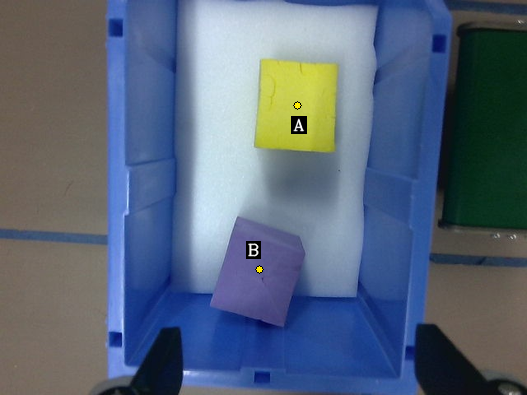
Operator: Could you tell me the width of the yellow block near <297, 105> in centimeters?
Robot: About 5.5 cm
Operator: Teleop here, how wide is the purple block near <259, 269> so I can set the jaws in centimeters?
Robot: About 5.7 cm
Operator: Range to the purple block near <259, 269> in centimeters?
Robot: About 28.9 cm
